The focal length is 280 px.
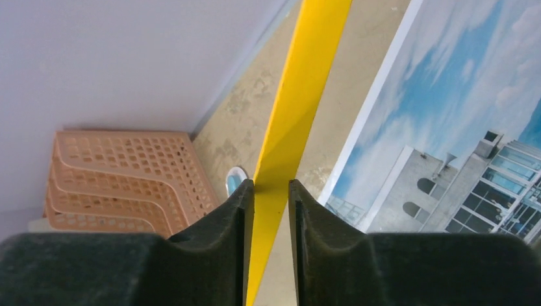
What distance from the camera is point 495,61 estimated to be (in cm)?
27.9

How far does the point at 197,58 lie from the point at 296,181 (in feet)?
1.482

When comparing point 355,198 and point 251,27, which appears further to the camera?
point 251,27

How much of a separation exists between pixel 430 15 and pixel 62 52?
19.39 inches

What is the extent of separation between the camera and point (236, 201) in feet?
0.357

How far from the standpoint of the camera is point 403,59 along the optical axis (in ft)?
1.121

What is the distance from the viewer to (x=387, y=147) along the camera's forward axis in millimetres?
359

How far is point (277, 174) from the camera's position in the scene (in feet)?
0.475

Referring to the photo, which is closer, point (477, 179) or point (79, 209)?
point (477, 179)

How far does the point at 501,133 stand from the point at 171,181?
0.561m

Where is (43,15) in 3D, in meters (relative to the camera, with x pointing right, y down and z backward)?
(-0.289, -0.174, -0.361)

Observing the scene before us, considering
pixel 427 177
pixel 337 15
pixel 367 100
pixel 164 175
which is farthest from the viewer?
pixel 164 175

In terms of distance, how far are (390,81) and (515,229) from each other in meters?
0.208

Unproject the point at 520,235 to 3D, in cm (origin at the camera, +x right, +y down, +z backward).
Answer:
(24.6, 8.2, -27.0)

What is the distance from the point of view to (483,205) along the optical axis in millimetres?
290

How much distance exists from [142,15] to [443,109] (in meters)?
0.422

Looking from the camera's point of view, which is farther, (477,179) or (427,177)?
(427,177)

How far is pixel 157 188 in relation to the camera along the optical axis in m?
0.642

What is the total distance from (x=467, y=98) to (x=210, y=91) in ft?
1.543

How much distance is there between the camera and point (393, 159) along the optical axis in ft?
1.165

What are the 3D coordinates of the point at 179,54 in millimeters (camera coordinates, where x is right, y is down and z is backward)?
(-160, -173, -498)

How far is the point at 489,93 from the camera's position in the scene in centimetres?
28.3

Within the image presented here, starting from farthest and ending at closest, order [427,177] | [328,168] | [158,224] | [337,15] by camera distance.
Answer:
[158,224] → [328,168] → [427,177] → [337,15]
